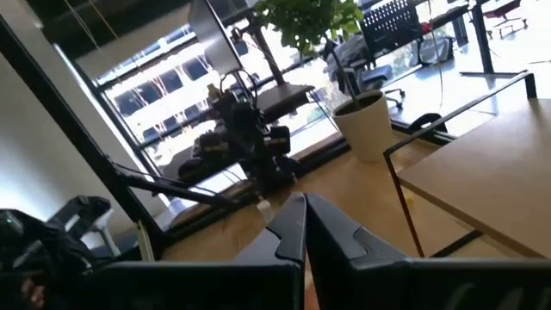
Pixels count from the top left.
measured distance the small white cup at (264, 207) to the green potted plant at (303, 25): 39 cm
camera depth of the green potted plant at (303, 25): 58 cm
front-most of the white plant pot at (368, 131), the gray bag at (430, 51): The white plant pot
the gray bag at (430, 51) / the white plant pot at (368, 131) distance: 391 cm
